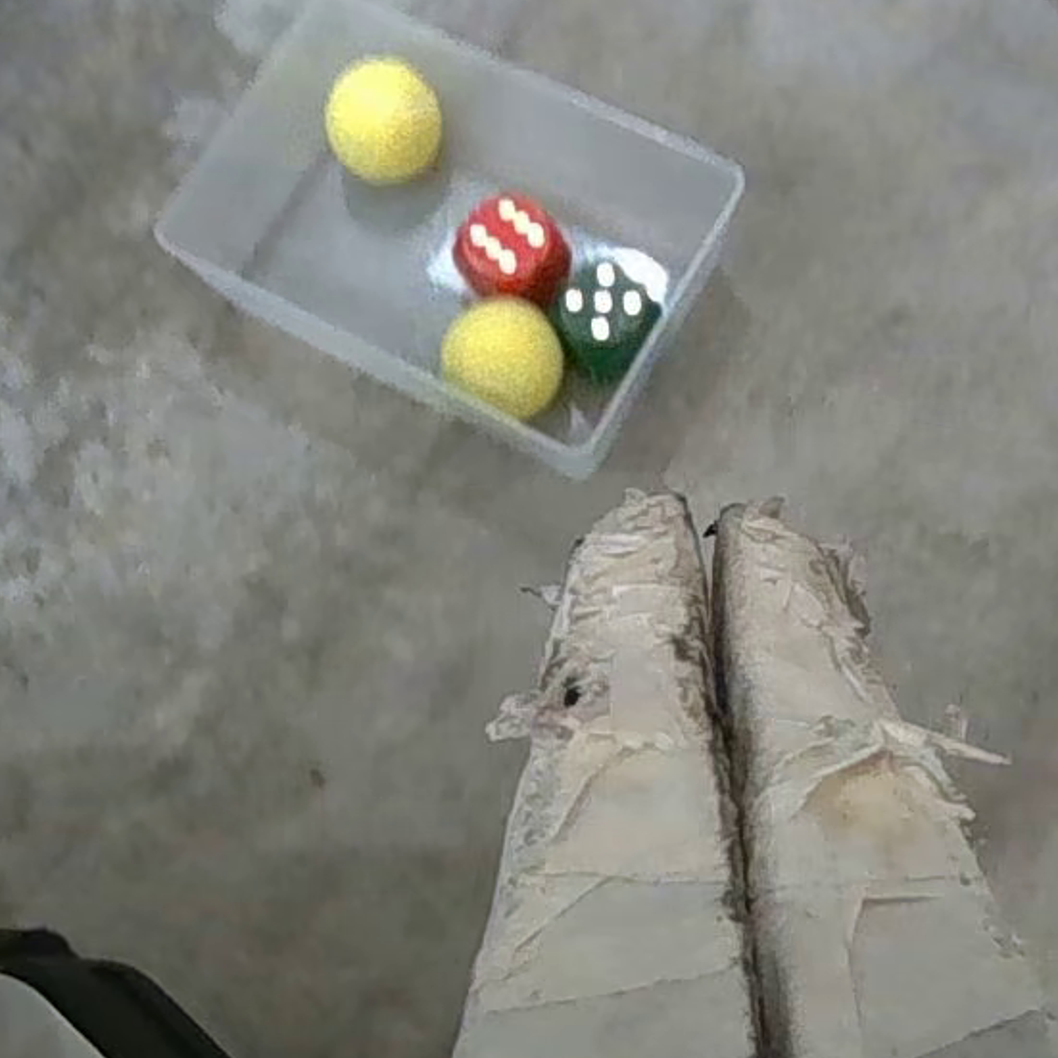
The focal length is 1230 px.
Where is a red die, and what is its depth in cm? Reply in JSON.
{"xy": [509, 242], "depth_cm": 65.7}
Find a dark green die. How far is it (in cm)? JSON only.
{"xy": [603, 315], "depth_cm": 64.7}
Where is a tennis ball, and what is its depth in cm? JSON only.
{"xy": [383, 104], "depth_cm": 67.7}
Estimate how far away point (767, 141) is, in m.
0.722
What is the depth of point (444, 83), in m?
0.693
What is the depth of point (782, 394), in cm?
68.6
